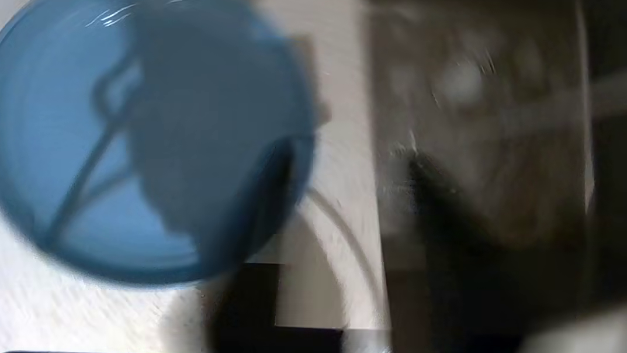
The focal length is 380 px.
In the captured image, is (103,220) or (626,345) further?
(626,345)

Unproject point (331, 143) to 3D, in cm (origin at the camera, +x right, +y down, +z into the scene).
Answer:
(1.4, -2.5, 29.1)

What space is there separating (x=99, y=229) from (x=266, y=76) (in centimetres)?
15.1

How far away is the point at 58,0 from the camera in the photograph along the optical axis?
0.231m

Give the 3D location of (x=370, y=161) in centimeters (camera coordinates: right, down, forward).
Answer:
(4.5, -1.2, 30.0)

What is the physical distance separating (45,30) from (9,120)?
5.9 centimetres

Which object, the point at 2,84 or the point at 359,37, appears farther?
the point at 359,37

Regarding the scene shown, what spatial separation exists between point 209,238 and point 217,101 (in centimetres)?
9.6

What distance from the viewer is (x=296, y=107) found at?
0.279m

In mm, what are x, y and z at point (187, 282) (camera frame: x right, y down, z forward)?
(-86, 73, 262)

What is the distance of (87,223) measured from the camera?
0.241 meters

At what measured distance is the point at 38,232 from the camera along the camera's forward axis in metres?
0.232

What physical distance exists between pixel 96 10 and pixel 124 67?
38mm

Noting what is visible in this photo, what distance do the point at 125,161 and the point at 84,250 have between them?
61mm

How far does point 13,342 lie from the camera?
237mm

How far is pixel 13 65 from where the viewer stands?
223 mm

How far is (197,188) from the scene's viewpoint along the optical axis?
26.5cm

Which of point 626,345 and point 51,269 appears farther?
point 626,345

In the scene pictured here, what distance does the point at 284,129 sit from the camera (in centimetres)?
27.7

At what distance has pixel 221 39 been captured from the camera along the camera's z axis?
0.858 ft

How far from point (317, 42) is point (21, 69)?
0.633 feet
